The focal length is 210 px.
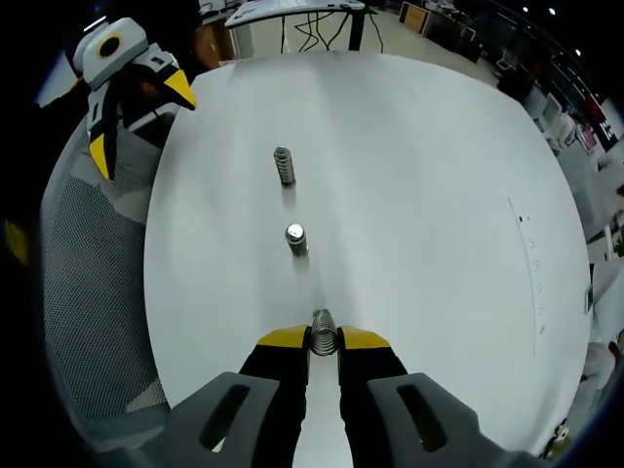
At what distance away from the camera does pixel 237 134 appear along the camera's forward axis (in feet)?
0.828

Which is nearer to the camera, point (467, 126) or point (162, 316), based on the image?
point (162, 316)

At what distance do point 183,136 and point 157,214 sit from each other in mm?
139

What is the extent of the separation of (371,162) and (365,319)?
0.602 feet

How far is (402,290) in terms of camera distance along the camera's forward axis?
0.197 meters

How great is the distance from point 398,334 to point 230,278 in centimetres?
18.1

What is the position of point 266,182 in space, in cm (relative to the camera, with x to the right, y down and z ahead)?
(-6.2, -6.4, 22.8)

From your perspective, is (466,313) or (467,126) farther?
(467,126)

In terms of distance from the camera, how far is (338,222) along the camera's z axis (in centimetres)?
21.6

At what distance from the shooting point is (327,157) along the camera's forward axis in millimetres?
241

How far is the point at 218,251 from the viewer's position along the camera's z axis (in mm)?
203

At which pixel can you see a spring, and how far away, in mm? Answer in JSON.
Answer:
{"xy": [324, 336], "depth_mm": 108}

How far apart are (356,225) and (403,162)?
116mm

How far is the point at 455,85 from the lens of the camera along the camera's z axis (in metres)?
0.341

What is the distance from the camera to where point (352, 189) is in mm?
228

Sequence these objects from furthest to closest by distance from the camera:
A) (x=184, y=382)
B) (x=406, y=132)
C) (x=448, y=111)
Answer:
(x=448, y=111) > (x=406, y=132) > (x=184, y=382)

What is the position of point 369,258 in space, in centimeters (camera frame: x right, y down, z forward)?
(5.0, 2.1, 20.6)

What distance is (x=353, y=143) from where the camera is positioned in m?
0.249
